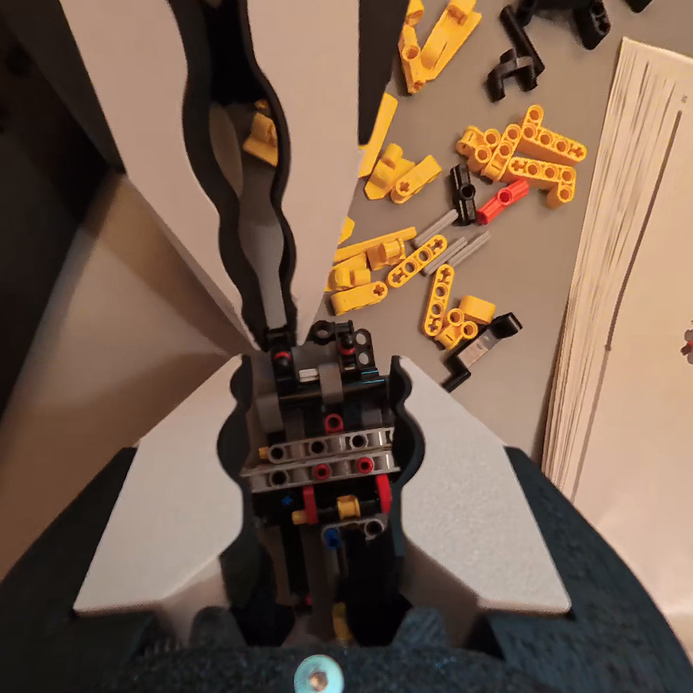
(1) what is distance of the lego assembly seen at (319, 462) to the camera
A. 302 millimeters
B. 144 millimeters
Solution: B
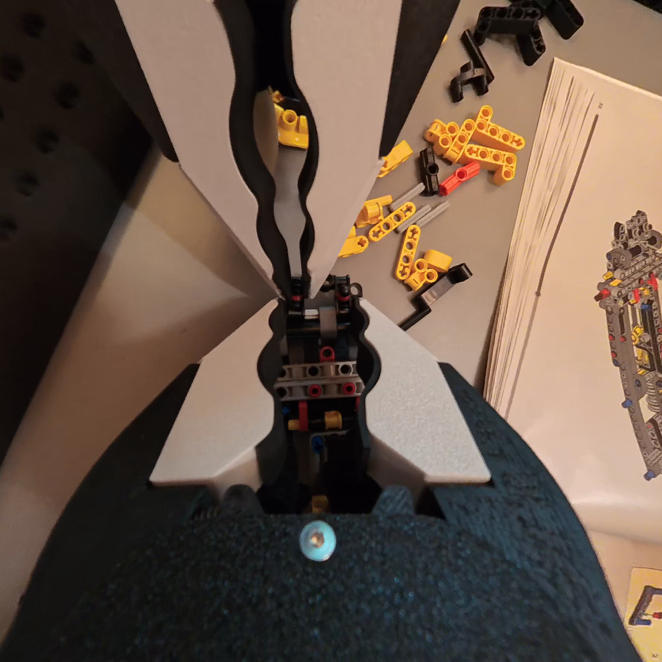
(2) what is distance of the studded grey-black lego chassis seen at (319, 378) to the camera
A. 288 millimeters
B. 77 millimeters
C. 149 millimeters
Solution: C
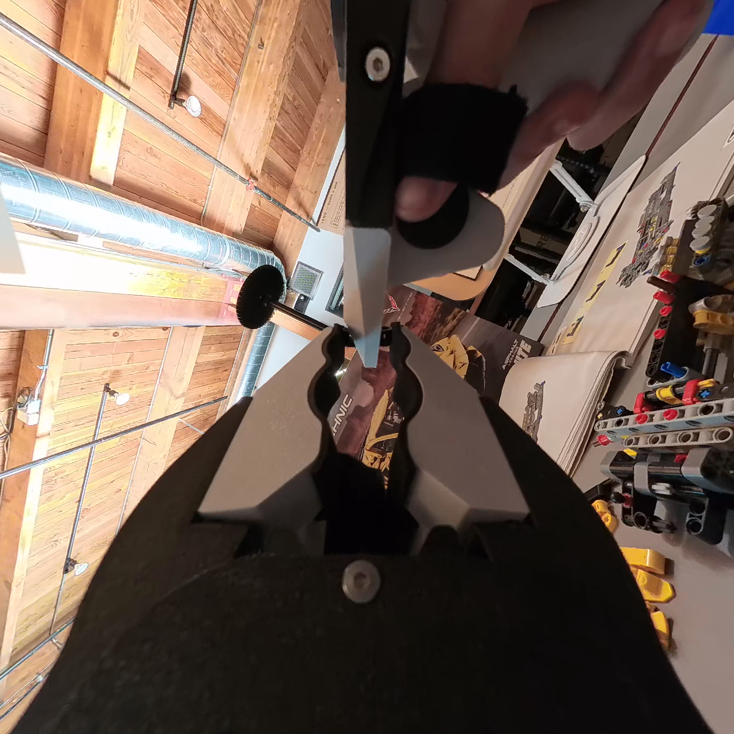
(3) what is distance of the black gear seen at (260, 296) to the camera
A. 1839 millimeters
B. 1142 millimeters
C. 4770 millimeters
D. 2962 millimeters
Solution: A
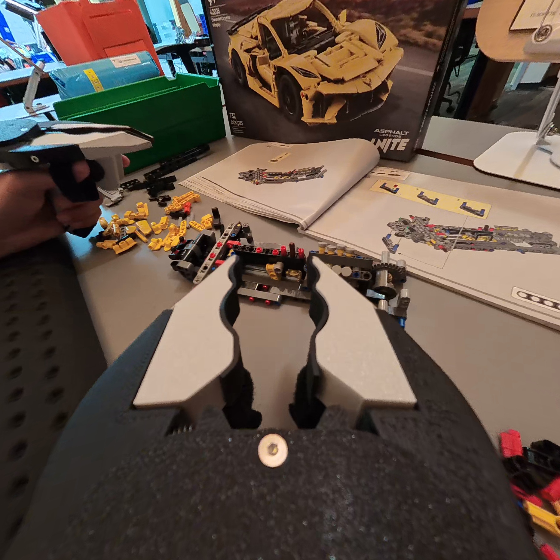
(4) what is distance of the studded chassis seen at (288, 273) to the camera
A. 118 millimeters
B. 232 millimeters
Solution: B
